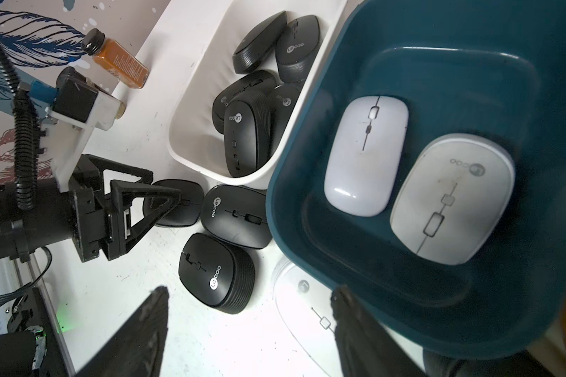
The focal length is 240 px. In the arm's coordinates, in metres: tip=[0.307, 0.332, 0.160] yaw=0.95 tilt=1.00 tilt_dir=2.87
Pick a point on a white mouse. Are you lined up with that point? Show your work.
White mouse: pixel (302, 306)
Going straight down, the gripper lands at: (318, 293)
Offset right in the picture ≈ -0.014 m
Offset up in the picture ≈ -0.009 m
Picture right, in the arm's axes = (cos(yaw), sin(yaw)) = (cos(0.95), sin(0.95)) = (0.582, 0.813)
Picture up, in the arm's axes = (-sin(yaw), cos(yaw)) = (-0.813, 0.582)
Move = offset right · picture right + offset up · picture up = -0.014 · (0.582, 0.813) + (-0.009) · (-0.813, 0.582) = (-0.001, -0.017) m
New position = tip + move = (0.307, 0.332) + (-0.001, -0.017) = (0.306, 0.315) m
Length of the move = √((-0.001)² + (-0.017)²) = 0.017 m
Lined up (within 0.02 m)? 0.017 < 0.02, so yes
